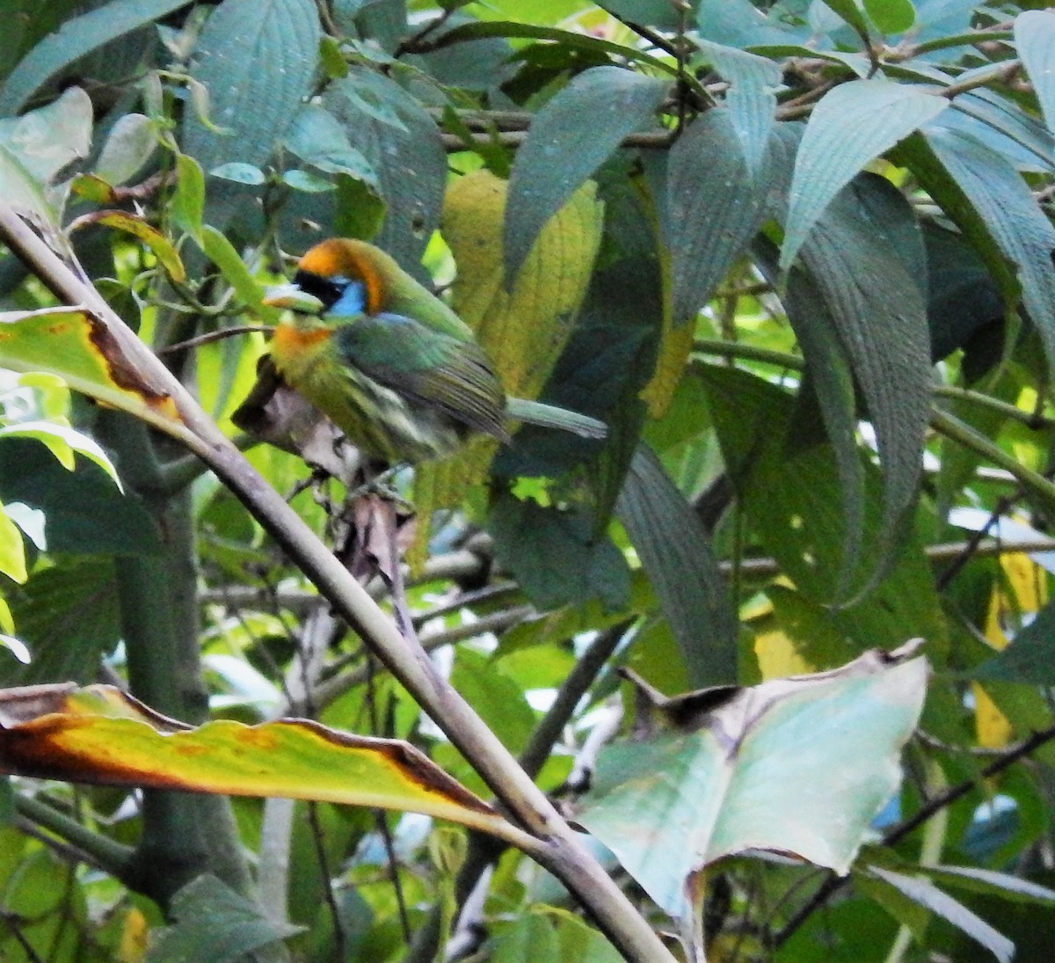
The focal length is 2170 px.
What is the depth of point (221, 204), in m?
0.748
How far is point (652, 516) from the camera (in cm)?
87.6
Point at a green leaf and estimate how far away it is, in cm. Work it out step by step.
Pixel: (881, 324)
Endpoints: (859, 178), (881, 568)
Size in pixels = sqrt((881 - 859)^2 + (568 - 178)^2) = 391 px
Physical size: about 13.3 cm
Distance from the camera = focal length * physical size / size in pixels = 2170 * 13.3 / 391 = 73.8 cm
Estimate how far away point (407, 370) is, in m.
1.089
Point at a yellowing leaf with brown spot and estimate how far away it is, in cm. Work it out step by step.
Pixel: (512, 312)
Endpoints: (420, 559), (587, 183)
Size in pixels = sqrt((587 - 420)^2 + (559 - 183)^2) = 411 px
Physical size: about 15.7 cm
Distance from the camera = focal length * physical size / size in pixels = 2170 * 15.7 / 411 = 82.9 cm
